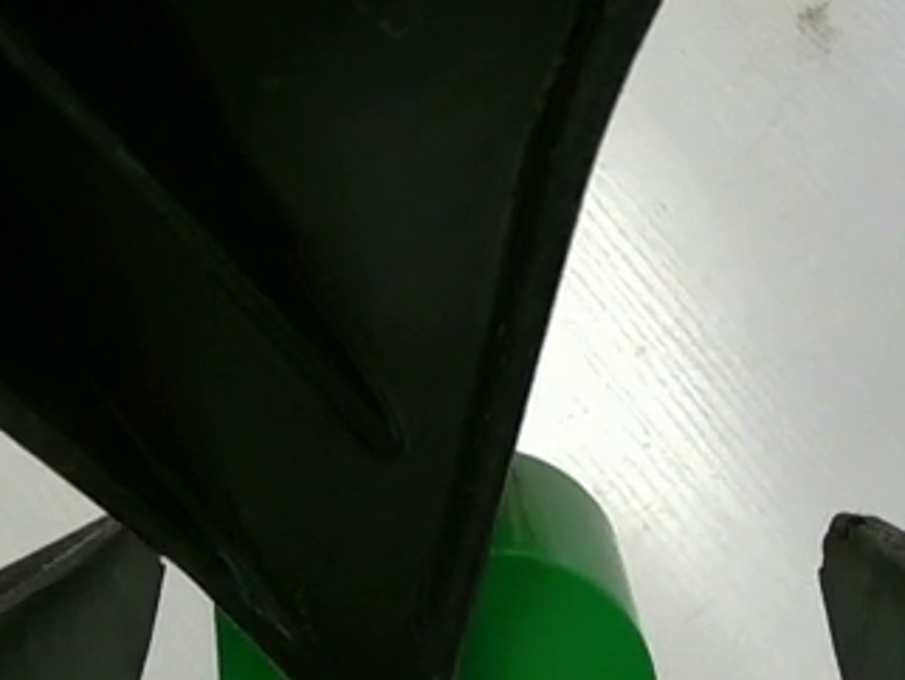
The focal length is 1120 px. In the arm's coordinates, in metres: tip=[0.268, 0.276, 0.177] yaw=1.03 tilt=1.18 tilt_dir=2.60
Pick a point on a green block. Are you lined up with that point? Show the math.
Green block: at (553, 627)
Going straight down, the gripper lands at: (484, 537)
Offset right in the image ~ 0.008 m
Offset up in the image ~ -0.015 m
Image right, in the arm's axes = (cos(yaw), sin(yaw)) = (cos(1.03), sin(1.03)) = (0.515, 0.857)
Image up, in the arm's axes = (-sin(yaw), cos(yaw)) = (-0.857, 0.515)
Move = offset right * image right + offset up * image up = 0.008 * (0.515, 0.857) + (-0.015) * (-0.857, 0.515) = (0.017, -0.001) m
Goal = tip + move = (0.268, 0.276) + (0.017, -0.001) = (0.285, 0.275) m
Distance to move = sqrt(0.017**2 + (-0.001)**2) = 0.017 m
Lined up (within 0.02 m)? 0.017 < 0.02, so yes
